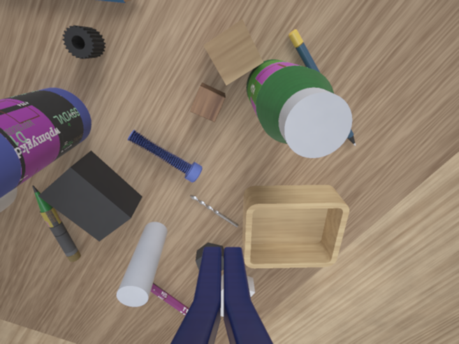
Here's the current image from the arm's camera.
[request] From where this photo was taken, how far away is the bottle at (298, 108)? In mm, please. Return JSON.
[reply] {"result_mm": 109}
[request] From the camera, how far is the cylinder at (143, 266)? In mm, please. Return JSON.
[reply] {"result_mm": 227}
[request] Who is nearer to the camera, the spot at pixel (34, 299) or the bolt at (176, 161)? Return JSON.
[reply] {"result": "bolt at (176, 161)"}
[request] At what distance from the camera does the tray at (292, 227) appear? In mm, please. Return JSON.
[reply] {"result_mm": 287}
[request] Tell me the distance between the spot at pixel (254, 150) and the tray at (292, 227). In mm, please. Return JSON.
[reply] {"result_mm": 104}
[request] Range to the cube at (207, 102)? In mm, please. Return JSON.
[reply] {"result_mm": 204}
